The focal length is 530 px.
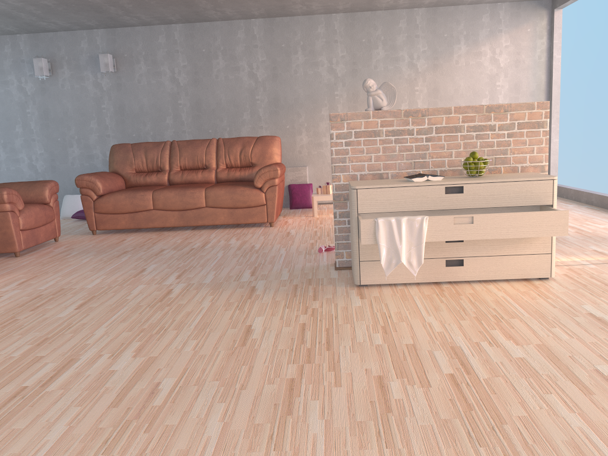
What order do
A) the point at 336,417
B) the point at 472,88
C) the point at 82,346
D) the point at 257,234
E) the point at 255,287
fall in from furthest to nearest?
the point at 472,88, the point at 257,234, the point at 255,287, the point at 82,346, the point at 336,417

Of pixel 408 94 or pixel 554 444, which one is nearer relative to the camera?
pixel 554 444

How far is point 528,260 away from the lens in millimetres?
3093

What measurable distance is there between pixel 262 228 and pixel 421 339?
3365 millimetres

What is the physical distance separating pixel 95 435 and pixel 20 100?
6.79 meters

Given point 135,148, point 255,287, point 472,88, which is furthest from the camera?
point 472,88

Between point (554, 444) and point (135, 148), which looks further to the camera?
point (135, 148)

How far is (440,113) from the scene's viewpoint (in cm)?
341

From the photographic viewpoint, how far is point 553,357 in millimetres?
2080

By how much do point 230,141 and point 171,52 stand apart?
1.74 m

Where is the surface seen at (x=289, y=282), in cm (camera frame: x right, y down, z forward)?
(-9, 35, 337)

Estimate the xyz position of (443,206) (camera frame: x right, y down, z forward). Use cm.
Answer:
(81, -13, 306)

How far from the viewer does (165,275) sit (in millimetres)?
3715

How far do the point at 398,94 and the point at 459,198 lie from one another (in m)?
4.21

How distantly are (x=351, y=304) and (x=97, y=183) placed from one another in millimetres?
3716

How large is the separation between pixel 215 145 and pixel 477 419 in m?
5.07

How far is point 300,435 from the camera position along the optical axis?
1625mm

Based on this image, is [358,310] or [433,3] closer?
[358,310]

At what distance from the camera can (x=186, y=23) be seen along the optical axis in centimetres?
690

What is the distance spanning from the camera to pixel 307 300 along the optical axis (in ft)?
9.78

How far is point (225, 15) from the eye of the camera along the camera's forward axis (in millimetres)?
6565

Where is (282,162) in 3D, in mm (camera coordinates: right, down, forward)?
(-294, -891, 7154)

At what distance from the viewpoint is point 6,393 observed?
2.01 m
